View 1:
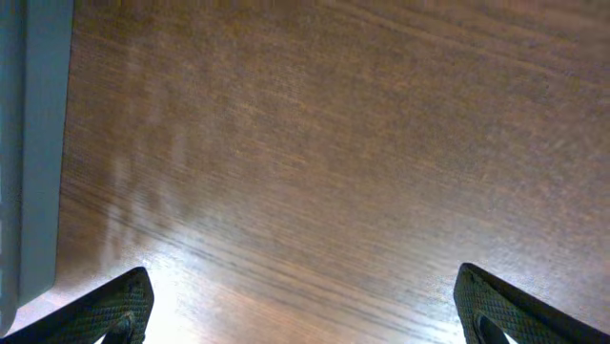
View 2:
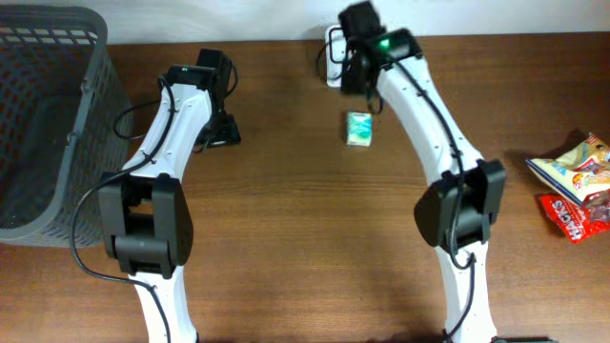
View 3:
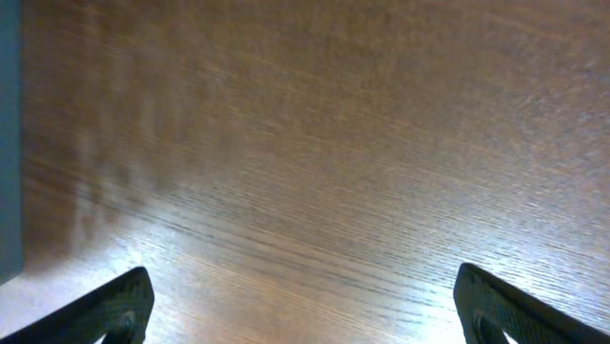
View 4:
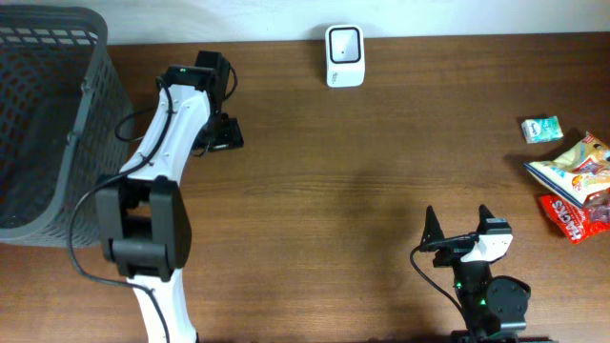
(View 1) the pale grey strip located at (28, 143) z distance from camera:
18.3 cm
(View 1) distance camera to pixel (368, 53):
14.8 cm
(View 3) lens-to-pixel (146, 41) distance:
16.6 cm
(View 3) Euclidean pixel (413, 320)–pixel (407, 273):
3.4 cm
